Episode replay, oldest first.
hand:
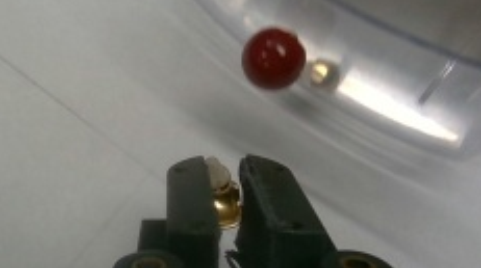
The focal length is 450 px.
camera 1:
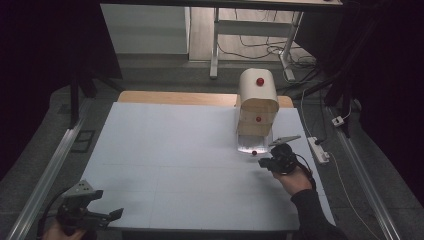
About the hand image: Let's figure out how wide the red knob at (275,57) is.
1.7cm
